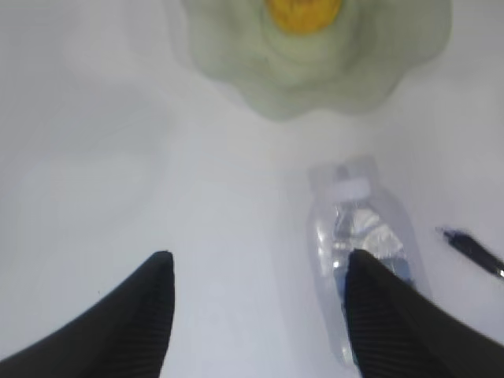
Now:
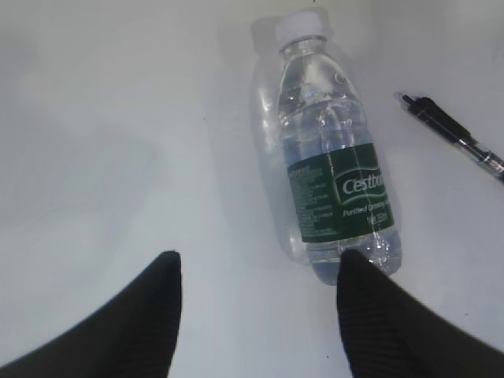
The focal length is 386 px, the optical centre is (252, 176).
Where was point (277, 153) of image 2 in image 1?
[330, 275]
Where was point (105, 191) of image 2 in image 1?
[190, 305]
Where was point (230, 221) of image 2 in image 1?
[291, 334]
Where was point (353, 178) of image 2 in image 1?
hidden
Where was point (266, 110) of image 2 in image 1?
[321, 240]
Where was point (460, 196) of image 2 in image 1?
[496, 320]
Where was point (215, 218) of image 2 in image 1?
[279, 331]
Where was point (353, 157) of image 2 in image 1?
hidden
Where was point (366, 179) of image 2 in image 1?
hidden
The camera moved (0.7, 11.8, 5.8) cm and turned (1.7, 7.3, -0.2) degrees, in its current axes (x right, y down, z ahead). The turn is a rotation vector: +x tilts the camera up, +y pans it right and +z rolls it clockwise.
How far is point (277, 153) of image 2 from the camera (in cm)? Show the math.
Same point in image 1: (330, 275)
Lens distortion: small
Corrected for the turn = (330, 275) rotated by (-1.7, -7.3, 0.2) degrees = (280, 286)
Parallax in y = 286 − 153 = 133 px
Pixels from centre = 286 − 176 = 110 px
Depth = (focal length × move down − pixels from centre × move ahead) ÷ parallax = (386 × 11.8 − 110 × 5.8) ÷ 133 = (4554.8 − 638) ÷ 133 = 3916.8 ÷ 133 = 29.4 cm
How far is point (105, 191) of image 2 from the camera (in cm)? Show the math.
Same point in image 1: (190, 305)
Lens distortion: small
Corrected for the turn = (190, 305) rotated by (-1.7, -7.3, 0.2) degrees = (137, 322)
Parallax in y = 322 − 191 = 131 px
Pixels from centre = 322 − 176 = 146 px
Depth = (focal length × move down − pixels from centre × move ahead) ÷ parallax = (386 × 11.8 − 146 × 5.8) ÷ 131 = (4554.8 − 846.8) ÷ 131 = 3708 ÷ 131 = 28.3 cm
